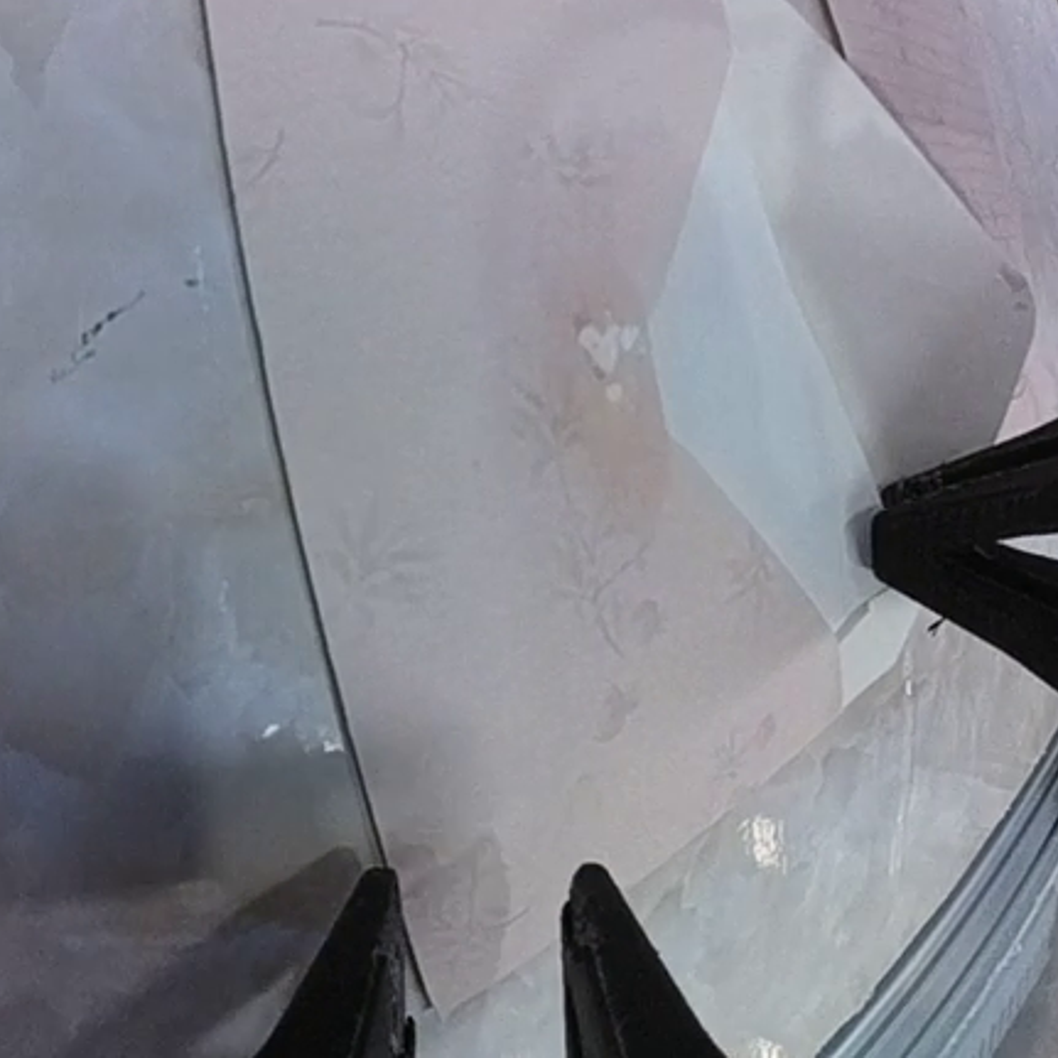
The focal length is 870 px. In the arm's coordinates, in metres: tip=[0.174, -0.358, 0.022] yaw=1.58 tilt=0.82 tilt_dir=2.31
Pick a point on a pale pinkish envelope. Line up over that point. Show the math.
Pale pinkish envelope: at (578, 646)
Where the gripper would land: (407, 860)
Gap right in the picture ≈ 0.030 m
Gap up in the picture ≈ 0.026 m
Picture right, in the arm's axes = (cos(yaw), sin(yaw)) = (cos(1.58), sin(1.58)) = (-0.009, 1.000)
Picture up, in the arm's axes = (-sin(yaw), cos(yaw)) = (-1.000, -0.009)
Move = gap right * picture right + gap up * picture up = 0.030 * (-0.009, 1.000) + 0.026 * (-1.000, -0.009) = (-0.026, 0.030) m
New position = tip + move = (0.174, -0.358) + (-0.026, 0.030) = (0.148, -0.328) m
Distance to move = sqrt((-0.026)^2 + 0.030^2) = 0.040 m
Lined up before the move (within 0.02 m)? 0.040 >= 0.02, so no
